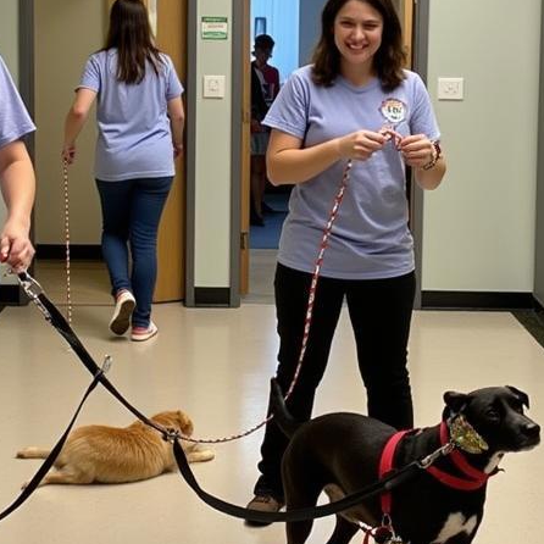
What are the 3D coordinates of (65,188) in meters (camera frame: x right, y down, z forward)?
(-1.19, -0.48, 7.09)

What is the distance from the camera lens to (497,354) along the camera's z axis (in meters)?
5.75

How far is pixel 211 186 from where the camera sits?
21.9 feet

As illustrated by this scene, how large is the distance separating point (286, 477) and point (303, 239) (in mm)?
624

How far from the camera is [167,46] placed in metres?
6.56

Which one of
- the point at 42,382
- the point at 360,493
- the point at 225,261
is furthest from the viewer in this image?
the point at 225,261

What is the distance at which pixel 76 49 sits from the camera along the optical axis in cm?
764

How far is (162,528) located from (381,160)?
1.29 m

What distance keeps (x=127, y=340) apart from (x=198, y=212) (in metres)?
1.03

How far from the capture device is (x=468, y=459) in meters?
2.44

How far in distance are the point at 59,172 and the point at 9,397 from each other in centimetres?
294

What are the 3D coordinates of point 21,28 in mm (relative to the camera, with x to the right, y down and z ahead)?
(-1329, -1290, 6476)

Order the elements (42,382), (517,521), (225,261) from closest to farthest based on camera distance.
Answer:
(517,521) < (42,382) < (225,261)

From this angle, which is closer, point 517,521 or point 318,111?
point 318,111

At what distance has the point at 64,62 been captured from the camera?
25.1ft

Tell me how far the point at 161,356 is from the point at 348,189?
267 cm

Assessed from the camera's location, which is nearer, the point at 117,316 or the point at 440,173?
the point at 440,173

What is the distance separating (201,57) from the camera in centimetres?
653

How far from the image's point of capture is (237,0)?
255 inches

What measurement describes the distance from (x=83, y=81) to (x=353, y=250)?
9.64ft

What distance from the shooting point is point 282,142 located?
3.14m

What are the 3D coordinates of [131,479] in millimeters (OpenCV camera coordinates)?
(-448, 658, 4001)

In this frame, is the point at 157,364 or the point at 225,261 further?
the point at 225,261
